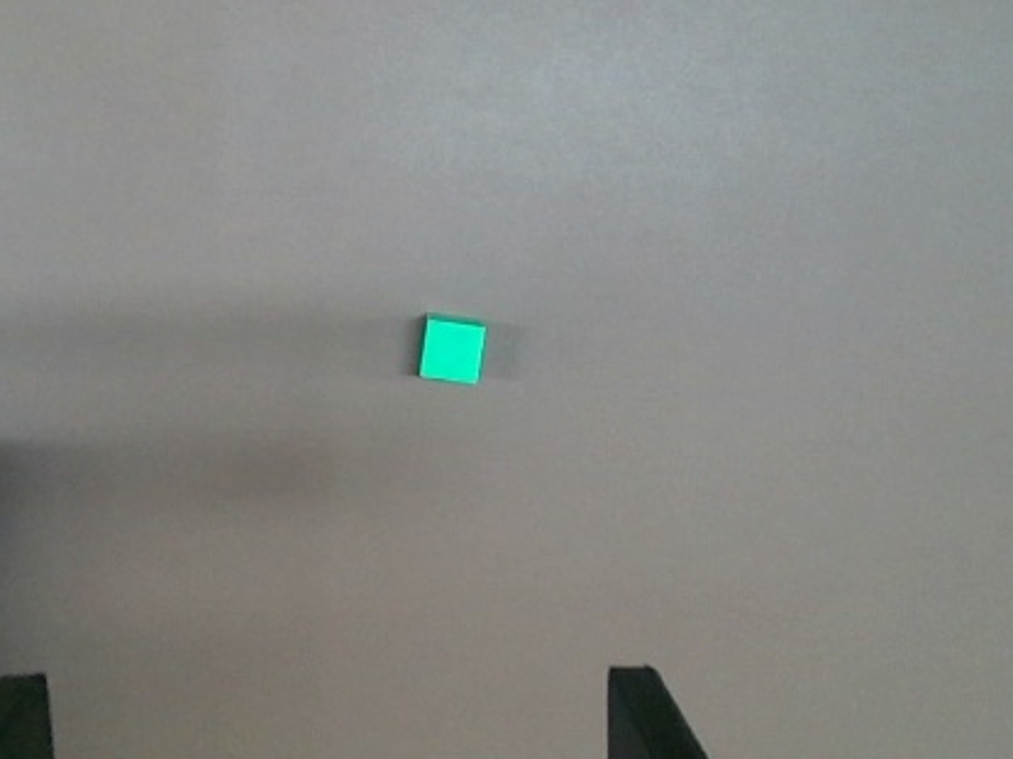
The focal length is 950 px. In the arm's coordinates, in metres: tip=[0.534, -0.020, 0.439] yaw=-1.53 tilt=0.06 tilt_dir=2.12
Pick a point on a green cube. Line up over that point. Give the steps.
Green cube: pixel (455, 340)
Where the gripper would land: (407, 335)
Offset right in the picture ≈ 0.029 m
Offset up in the picture ≈ 0.000 m
Picture right, in the arm's axes = (cos(yaw), sin(yaw)) = (cos(-1.53), sin(-1.53)) = (0.041, -0.999)
Picture up, in the arm's axes = (-sin(yaw), cos(yaw)) = (0.999, 0.041)
Move = offset right * picture right + offset up * picture up = 0.029 * (0.041, -0.999) + 0.000 * (0.999, 0.041) = (0.001, -0.029) m
Target = tip + move = (0.534, -0.020) + (0.001, -0.029) = (0.535, -0.049) m
Distance to move = sqrt(0.001^2 + (-0.029)^2) = 0.029 m
Lined up to begin with (within 0.02 m)? 0.029 >= 0.02, so no
